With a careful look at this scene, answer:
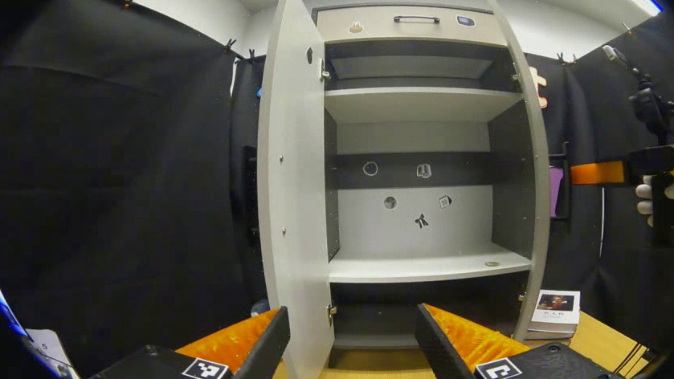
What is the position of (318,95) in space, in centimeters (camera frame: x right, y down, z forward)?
(-3.7, -20.4, 46.3)

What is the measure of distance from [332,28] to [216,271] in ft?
3.34

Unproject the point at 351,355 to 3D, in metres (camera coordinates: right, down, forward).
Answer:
(0.032, 0.520, 0.572)

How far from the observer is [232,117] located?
1049 mm

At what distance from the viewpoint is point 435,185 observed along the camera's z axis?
70.6 centimetres

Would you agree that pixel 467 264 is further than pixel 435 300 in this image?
No

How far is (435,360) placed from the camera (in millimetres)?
94

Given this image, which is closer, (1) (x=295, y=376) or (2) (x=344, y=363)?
(1) (x=295, y=376)

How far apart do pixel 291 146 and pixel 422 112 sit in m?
0.44

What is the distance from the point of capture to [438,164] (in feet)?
2.31

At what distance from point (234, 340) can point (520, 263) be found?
570 mm

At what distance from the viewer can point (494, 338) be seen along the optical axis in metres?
0.09

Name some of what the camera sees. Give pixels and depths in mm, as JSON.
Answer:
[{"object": "cabinet", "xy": [414, 144], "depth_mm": 715}, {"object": "book", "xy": [554, 311], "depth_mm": 432}]

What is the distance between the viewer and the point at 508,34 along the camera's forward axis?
40.6 cm

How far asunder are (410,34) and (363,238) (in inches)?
25.02

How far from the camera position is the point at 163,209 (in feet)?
2.37

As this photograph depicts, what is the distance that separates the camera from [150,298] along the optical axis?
61.7 centimetres

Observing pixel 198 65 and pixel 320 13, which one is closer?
pixel 320 13
